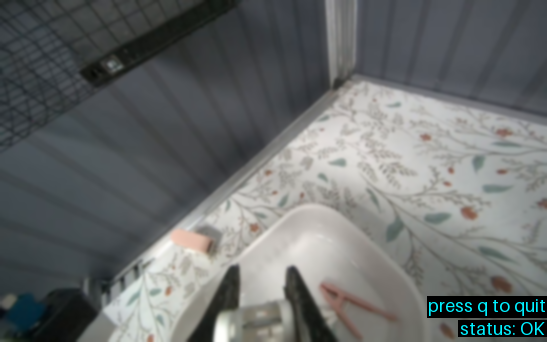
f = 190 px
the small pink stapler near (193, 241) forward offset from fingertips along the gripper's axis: 0.150 meters
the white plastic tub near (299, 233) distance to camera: 0.255 meters
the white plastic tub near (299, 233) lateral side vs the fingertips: right
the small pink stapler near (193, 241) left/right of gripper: left
